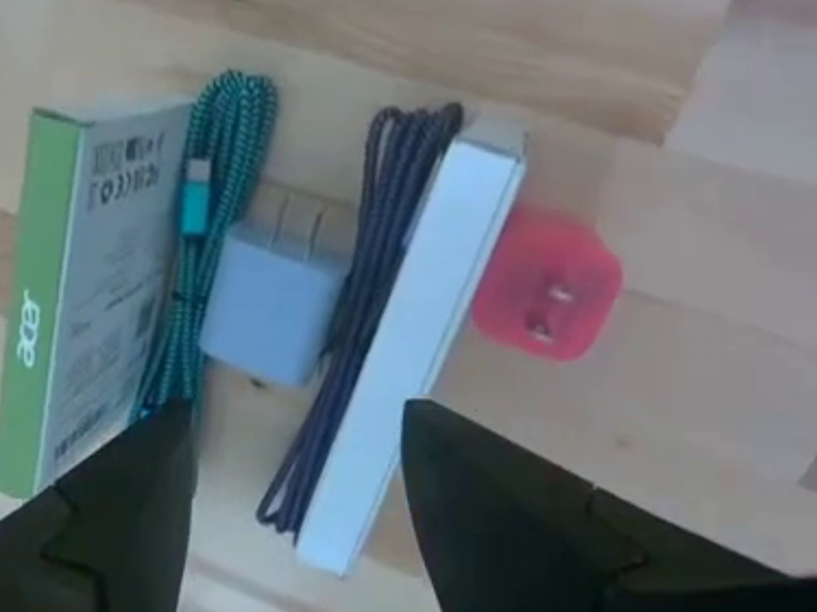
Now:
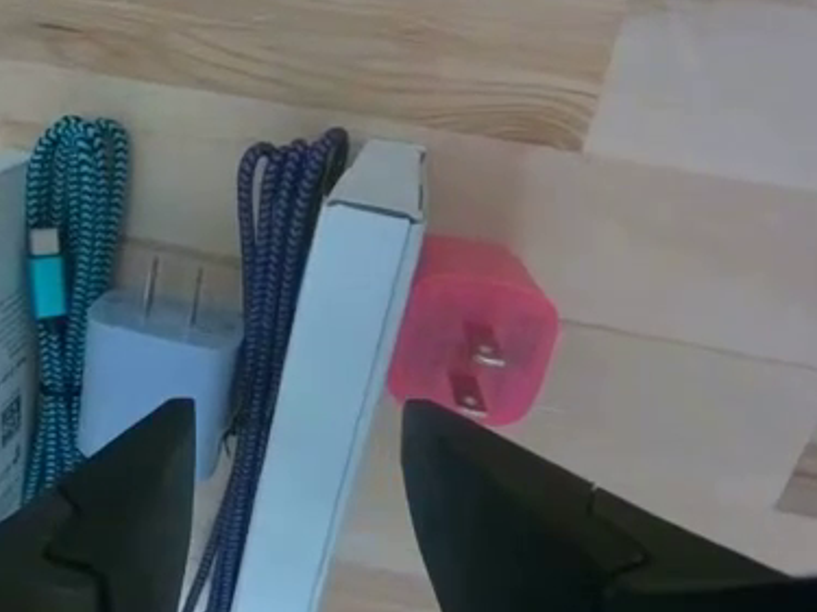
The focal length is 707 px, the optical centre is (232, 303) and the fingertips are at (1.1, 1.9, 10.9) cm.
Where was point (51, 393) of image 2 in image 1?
[181, 299]
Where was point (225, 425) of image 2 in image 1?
[324, 343]
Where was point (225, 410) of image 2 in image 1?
[326, 329]
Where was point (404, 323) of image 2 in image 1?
[491, 263]
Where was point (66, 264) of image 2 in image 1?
[212, 191]
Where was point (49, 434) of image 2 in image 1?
[173, 335]
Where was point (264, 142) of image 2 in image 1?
[394, 106]
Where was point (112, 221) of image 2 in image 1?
[255, 160]
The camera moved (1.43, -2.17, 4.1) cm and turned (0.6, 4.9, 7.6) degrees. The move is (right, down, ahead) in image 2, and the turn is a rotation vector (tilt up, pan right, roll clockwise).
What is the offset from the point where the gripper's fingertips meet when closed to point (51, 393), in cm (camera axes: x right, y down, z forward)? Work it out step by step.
Same point in image 1: (181, 299)
Lens distortion: small
Without the rotation = (181, 299) rotated by (-0.6, -4.9, -7.6) degrees = (120, 317)
Shift in y = 317 - 393 = -76 px
Pixels from centre = 317 - 303 = 14 px
Depth = (focal length × move down - pixels from centre × move ahead) / shift = (707 × (-2.17) - 14 × 4.1) / (-76) = (-1534.19 - 57.4) / (-76) = -1591.59 / (-76) = 20.9 cm
Right of the camera = (x - centre x) × depth / focal length = (51 - 232) × 20.9 / 707 = -5.4 cm
Down from the camera = (y - centre y) × depth / focal length = (393 - 303) × 20.9 / 707 = 2.7 cm
From the fingertips = (right, down, depth) - fingertips = (-5.4, 2.7, 20.9) - (1.1, 1.9, 10.9) = (-6.5, 0.8, 10.0) cm
Would the fingertips close on that exact spot? no
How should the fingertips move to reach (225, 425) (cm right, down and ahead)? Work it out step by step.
Same point in image 1: (324, 343)
Lens distortion: small
Without the rotation = (324, 343) rotated by (-0.6, -4.9, -7.6) degrees = (268, 342)
Shift in y = 342 - 425 = -83 px
Pixels from centre = 342 - 303 = 39 px
Depth = (focal length × move down - pixels from centre × move ahead) / shift = (707 × (-2.17) - 39 × 4.1) / (-83) = (-1534.19 - 159.9) / (-83) = -1694.09 / (-83) = 20.4 cm
Right of the camera = (x - centre x) × depth / focal length = (225 - 232) × 20.4 / 707 = -0.2 cm
Down from the camera = (y - centre y) × depth / focal length = (425 - 303) × 20.4 / 707 = 3.5 cm
From the fingertips = (right, down, depth) - fingertips = (-0.2, 3.5, 20.4) - (1.1, 1.9, 10.9) = (-1.3, 1.6, 9.5) cm
Would the fingertips close on that exact spot? no
